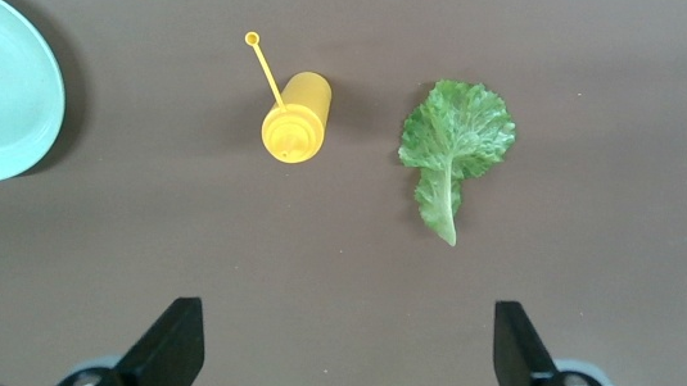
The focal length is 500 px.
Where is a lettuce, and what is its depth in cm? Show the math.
Position in the image: (457, 132)
Opposite edges: (418, 202), (484, 88)
Size in the image = √((484 − 418)² + (202 − 88)²) = 132 px
Real size ≈ 13.9 cm
Distance = focal length × real size ÷ size in the image = 500 × 13.9 ÷ 132 = 52.7 cm
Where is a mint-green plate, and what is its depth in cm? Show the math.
Position in the image: (18, 96)
Opposite edges: (18, 13), (18, 173)
Size in the image = 173 − 13 = 160 px
Real size ≈ 15.9 cm
Distance = focal length × real size ÷ size in the image = 500 × 15.9 ÷ 160 = 49.7 cm
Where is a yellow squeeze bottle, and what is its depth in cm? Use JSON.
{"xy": [295, 122], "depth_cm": 36.6}
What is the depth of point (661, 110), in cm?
54.0
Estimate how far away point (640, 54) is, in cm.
52.1
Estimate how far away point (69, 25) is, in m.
0.480
